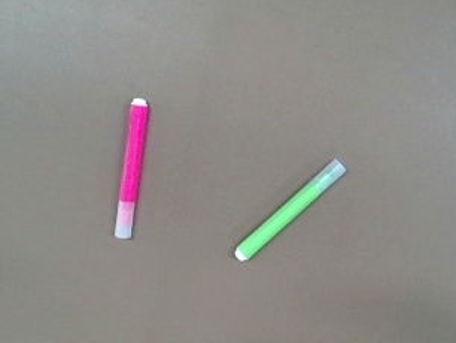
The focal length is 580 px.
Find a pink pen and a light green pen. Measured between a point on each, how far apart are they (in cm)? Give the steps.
Pink pen: at (139, 106), depth ≈ 53.7 cm
Light green pen: at (334, 172), depth ≈ 54.5 cm
Gap in the image plane ≈ 19.3 cm
Depth gap = 54.5 - 53.7 = 0.8 cm
Total distance = sqrt(gap in the image plane^2 + depth gap^2) = sqrt(19.3^2 + 0.8^2) = 19.3 cm
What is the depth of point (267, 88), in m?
0.542
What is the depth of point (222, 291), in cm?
56.8
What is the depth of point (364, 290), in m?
0.566
